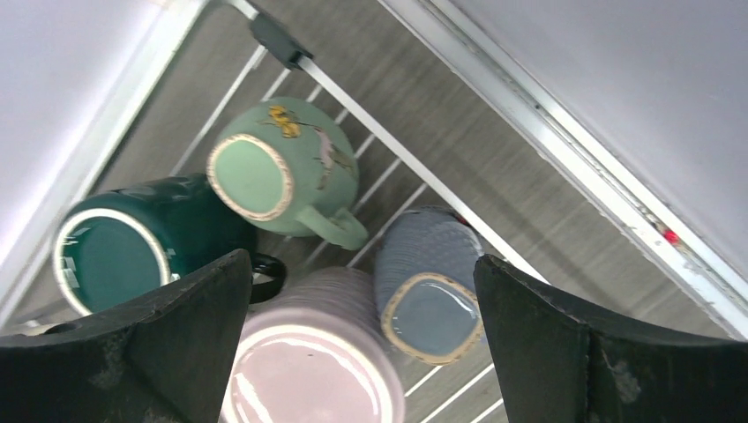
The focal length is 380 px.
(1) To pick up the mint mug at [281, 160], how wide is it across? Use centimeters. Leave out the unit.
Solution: 8.8
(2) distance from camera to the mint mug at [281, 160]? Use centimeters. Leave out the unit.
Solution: 19.8
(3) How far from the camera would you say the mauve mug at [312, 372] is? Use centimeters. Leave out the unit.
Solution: 18.9
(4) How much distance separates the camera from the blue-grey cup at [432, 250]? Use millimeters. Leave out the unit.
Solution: 181
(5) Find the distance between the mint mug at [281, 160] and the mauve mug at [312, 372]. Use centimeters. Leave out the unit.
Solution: 10.8
